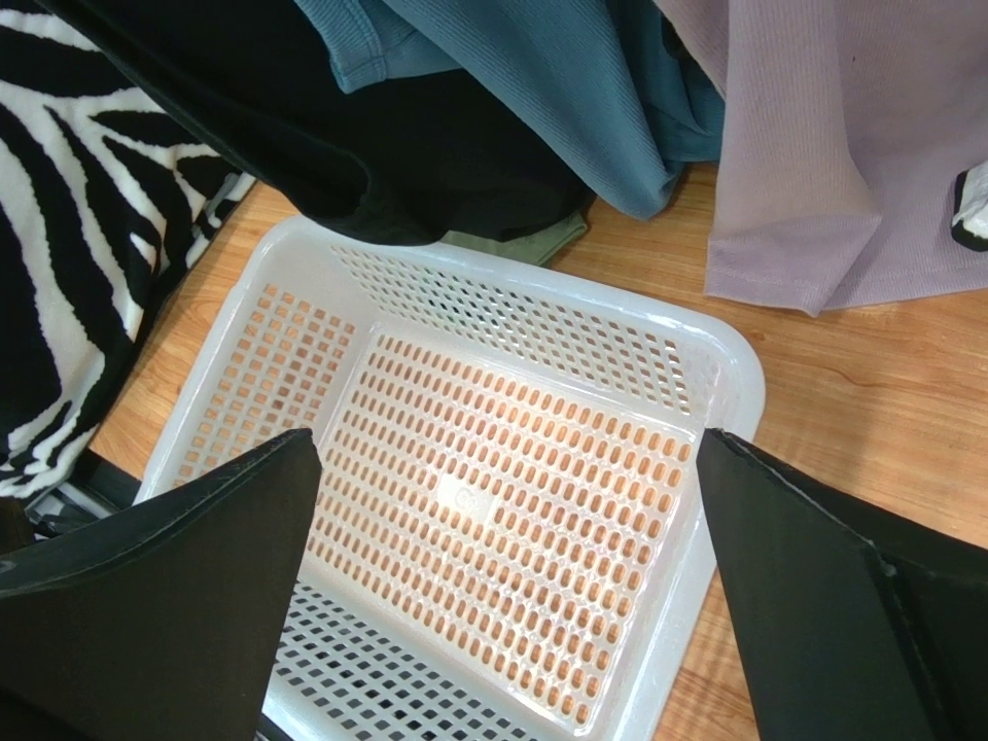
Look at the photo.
the perforated white plastic basket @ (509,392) vs the lilac garment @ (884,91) nearest fingers ... lilac garment
the black cloth @ (404,161) left/right of gripper ... left
the black cloth @ (404,161) offset from fingertips along pointing direction (centimeters) ... 20
